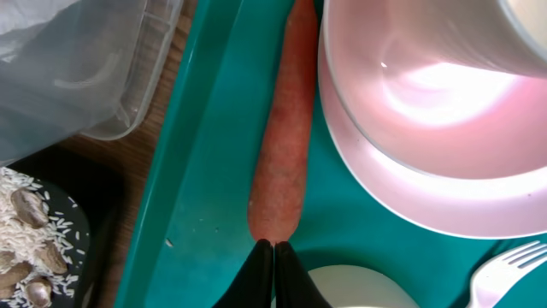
Query: The pink plate at (x=427, y=197): left or right of the hand?
Result: right
Query: Question for the scene: gripper goes 0.9 inches ahead in its facing direction — is the orange carrot at (x=282, y=146) still beyond it? Reply YES or NO.
Result: YES
Query: how far forward must the claw go to be level with the pink plate at (x=427, y=197)
Report lengths in inches. Roughly is fine.
Result: 2 inches
Query: For the hand to aim right at the orange carrot at (x=282, y=146), up or down according to its camera?
Result: up
